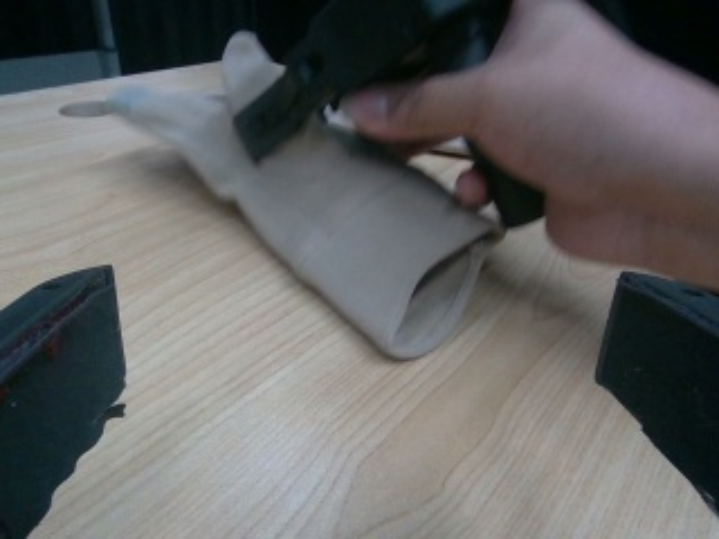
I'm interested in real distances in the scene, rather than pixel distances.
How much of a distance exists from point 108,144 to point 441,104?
264mm

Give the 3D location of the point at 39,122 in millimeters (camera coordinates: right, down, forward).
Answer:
(-255, -117, 364)

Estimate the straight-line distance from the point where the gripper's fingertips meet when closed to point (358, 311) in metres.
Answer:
0.08

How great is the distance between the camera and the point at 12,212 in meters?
0.25

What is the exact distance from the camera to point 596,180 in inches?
6.34

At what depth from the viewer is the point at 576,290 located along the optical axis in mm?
238

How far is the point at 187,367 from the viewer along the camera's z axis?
17.2 centimetres

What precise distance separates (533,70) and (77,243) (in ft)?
0.70

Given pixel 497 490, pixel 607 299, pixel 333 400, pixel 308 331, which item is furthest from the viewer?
pixel 607 299

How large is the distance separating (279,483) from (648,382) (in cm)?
10.0

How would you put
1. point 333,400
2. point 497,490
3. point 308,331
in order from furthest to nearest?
point 308,331 > point 333,400 > point 497,490

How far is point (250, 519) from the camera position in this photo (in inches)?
5.09

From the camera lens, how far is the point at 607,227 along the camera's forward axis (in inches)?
6.73

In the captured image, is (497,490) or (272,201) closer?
(497,490)

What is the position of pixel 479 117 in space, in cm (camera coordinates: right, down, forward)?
(4.1, -5.3, 17.4)

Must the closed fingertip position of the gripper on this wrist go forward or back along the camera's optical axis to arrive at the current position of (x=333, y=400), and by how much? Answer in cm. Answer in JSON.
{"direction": "forward", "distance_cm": 5.3}

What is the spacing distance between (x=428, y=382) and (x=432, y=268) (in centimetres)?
5.2

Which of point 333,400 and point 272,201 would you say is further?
point 272,201

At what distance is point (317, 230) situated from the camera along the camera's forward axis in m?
0.22

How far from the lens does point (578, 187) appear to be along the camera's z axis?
0.17m

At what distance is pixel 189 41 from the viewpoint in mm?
1579

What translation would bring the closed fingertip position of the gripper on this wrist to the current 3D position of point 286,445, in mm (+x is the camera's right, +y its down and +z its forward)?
(-22, 47, 36)

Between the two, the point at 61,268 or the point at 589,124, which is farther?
the point at 61,268

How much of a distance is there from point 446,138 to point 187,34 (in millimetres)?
1660

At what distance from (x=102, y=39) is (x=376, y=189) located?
1.68 meters

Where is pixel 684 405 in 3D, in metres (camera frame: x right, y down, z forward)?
(0.048, 0.020, 0.076)

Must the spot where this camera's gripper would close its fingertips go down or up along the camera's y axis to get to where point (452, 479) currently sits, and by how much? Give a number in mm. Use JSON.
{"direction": "down", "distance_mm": 55}
